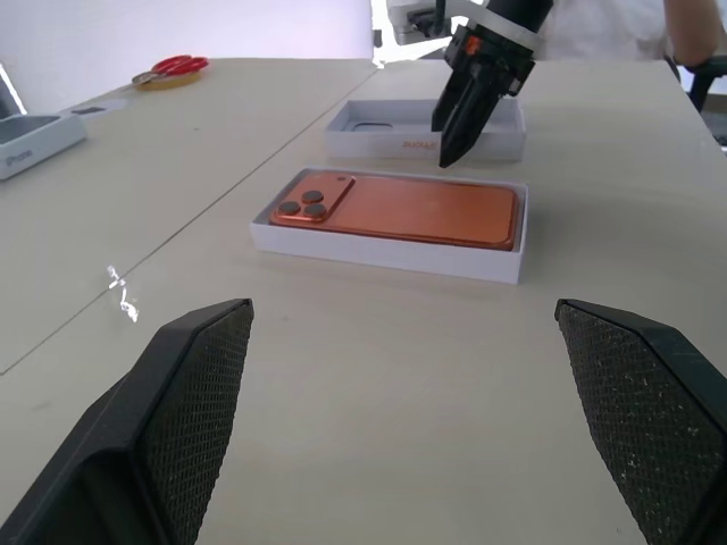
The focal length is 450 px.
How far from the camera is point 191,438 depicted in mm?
69

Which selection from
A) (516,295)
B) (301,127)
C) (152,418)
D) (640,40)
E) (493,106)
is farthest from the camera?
(640,40)

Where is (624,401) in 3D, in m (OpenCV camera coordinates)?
(0.045, 0.022, 0.078)

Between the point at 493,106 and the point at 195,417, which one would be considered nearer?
the point at 195,417

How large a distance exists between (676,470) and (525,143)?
1.267ft

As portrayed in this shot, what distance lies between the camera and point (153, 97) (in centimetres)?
66.8

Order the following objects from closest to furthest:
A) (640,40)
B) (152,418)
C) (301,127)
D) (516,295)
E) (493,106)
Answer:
(152,418), (516,295), (493,106), (301,127), (640,40)

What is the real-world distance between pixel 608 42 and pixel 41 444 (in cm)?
128.4

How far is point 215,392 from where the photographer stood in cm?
7.9

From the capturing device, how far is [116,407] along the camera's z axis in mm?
61

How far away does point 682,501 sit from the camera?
6.3 centimetres

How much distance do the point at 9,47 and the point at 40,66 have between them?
0.054 m

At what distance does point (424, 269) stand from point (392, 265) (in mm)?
20

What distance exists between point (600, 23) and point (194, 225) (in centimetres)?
111.7

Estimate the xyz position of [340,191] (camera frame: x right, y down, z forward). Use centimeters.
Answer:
(-1.7, -6.0, 32.0)

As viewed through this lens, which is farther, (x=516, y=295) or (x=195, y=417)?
(x=516, y=295)

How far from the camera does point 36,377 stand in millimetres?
231

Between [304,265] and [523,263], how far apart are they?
0.135 metres

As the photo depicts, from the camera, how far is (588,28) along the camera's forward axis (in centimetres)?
104.9

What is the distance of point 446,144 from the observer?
0.357 m

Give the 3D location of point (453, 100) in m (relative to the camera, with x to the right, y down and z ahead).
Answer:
(0.075, -0.146, 0.374)

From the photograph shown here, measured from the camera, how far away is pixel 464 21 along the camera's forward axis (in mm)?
327

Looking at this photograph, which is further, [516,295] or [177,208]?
[177,208]
